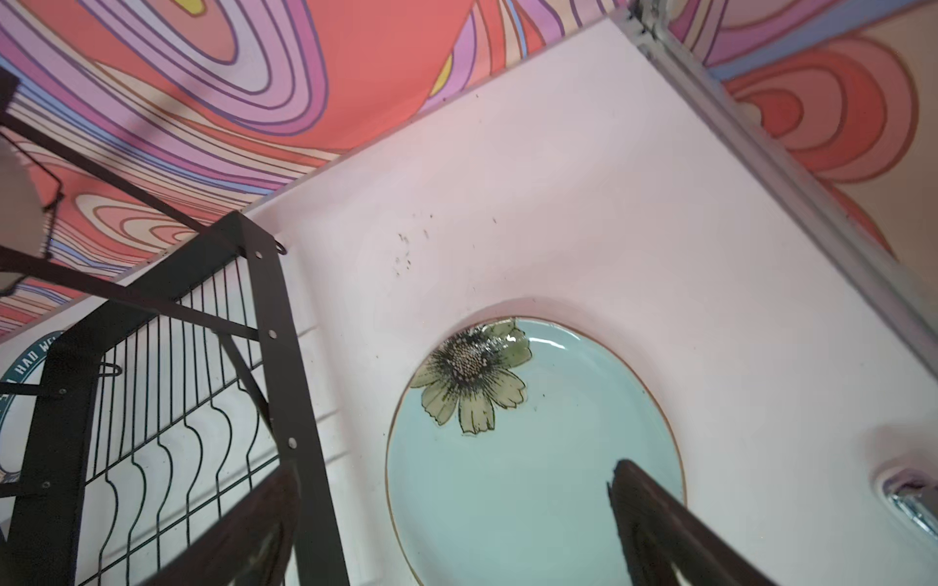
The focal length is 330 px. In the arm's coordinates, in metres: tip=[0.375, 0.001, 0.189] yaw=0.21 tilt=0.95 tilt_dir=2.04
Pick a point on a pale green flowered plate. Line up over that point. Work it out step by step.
Pale green flowered plate: pixel (522, 413)
Spot straight below the gripper: (524, 465)
Gap right in the image ≈ 0.003 m
Gap up in the image ≈ 0.033 m
Image right, in the arm's axes = (cos(yaw), sin(yaw)) = (cos(0.21), sin(0.21)) = (0.978, 0.208)
Image up, in the arm's axes = (-sin(yaw), cos(yaw)) = (-0.208, 0.978)
Move = gap right × image right + gap up × image up = 0.003 × (0.978, 0.208) + 0.033 × (-0.208, 0.978) = (-0.004, 0.033) m
Target = tip + move = (0.375, 0.001) + (-0.004, 0.033) = (0.371, 0.034) m
Distance to move = √((-0.004)² + 0.033²) = 0.033 m
Lined up before the move (within 0.02 m)? 0.033 ≥ 0.02, so no
